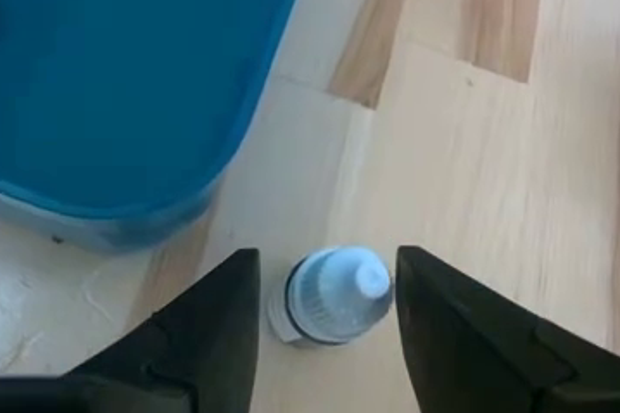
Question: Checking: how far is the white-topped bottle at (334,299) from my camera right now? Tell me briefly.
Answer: The white-topped bottle at (334,299) lies at roughly 107 millimeters from the camera.

